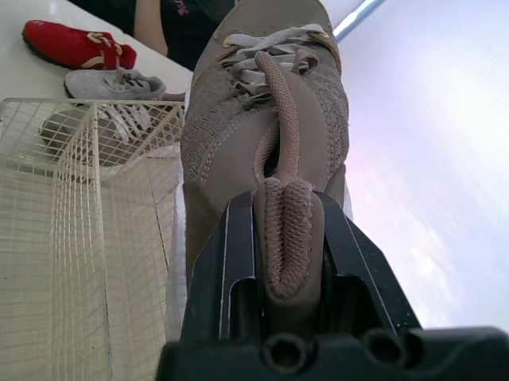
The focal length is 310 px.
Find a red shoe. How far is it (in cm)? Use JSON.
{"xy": [66, 47], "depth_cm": 47.7}
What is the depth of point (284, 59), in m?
0.14
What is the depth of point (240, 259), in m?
0.06
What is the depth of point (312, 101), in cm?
10.8
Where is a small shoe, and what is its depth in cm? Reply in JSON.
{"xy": [119, 83], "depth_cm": 50.7}
